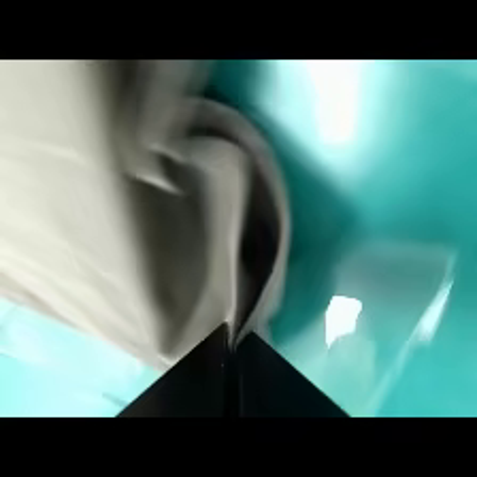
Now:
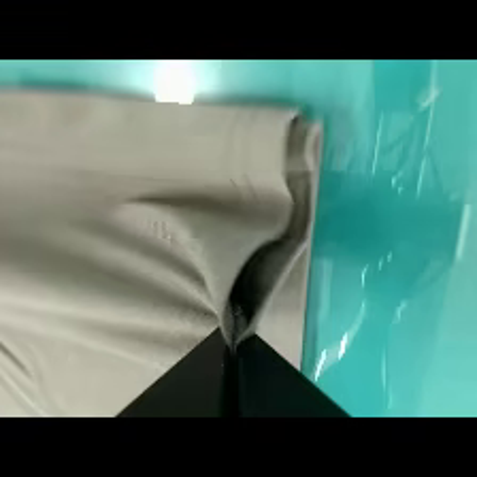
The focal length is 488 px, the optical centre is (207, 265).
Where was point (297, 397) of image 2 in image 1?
on the gripper
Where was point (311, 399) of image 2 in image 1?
on the gripper
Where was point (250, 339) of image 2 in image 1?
on the gripper
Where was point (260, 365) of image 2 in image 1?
on the gripper
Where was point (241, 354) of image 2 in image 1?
on the gripper
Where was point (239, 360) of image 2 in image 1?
on the gripper
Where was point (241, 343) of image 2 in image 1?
on the gripper
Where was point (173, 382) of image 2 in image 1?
on the gripper
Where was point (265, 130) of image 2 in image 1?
out of view
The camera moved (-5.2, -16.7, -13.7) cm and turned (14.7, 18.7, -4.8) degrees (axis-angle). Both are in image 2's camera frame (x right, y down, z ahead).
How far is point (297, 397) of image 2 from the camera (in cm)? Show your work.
In image 1: it moves with the camera, so can't triangulate
Estimated depth: about 11.1 cm
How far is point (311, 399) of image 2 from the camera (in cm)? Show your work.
In image 1: it moves with the camera, so can't triangulate
Estimated depth: about 11.0 cm
